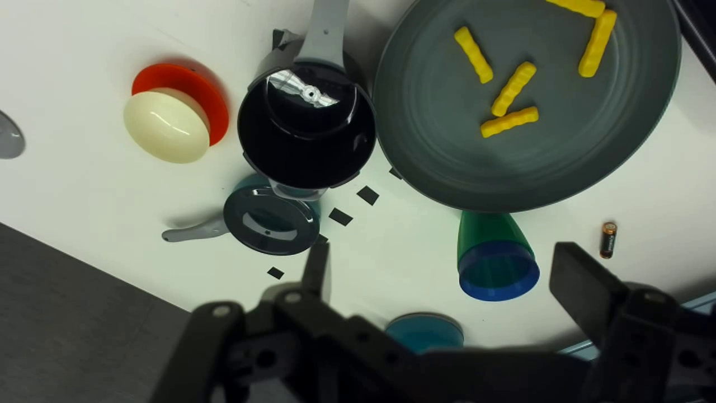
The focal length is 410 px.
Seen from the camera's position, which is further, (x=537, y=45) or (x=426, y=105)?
(x=426, y=105)

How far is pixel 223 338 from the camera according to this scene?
97 millimetres

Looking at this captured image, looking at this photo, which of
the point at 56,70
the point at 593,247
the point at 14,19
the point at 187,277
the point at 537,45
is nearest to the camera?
the point at 537,45

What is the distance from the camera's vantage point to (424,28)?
0.35 m

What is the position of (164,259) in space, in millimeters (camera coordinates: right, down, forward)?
(-278, 80, 583)

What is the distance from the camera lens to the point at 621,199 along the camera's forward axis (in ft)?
1.50

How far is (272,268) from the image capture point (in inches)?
22.71

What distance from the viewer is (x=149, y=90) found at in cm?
38.0

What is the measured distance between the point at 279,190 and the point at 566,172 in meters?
0.29

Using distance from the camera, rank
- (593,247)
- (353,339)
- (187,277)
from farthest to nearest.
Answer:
(187,277) > (593,247) > (353,339)

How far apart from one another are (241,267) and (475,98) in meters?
0.39

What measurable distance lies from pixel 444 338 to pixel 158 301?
773mm

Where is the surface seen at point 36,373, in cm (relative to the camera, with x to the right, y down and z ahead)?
(-64.1, 33.7, 81.3)

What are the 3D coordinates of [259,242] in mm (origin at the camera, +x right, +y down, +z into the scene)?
(-121, 47, 495)

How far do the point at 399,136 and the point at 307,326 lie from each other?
0.33 metres

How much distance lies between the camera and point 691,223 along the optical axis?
471mm

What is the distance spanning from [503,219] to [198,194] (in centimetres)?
35.9

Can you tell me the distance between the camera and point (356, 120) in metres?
0.39

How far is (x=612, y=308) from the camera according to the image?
0.383 feet

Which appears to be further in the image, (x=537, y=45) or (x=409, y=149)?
(x=409, y=149)

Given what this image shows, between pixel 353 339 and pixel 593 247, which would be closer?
pixel 353 339

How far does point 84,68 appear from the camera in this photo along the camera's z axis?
16.12 inches

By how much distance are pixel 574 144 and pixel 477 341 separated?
0.37m
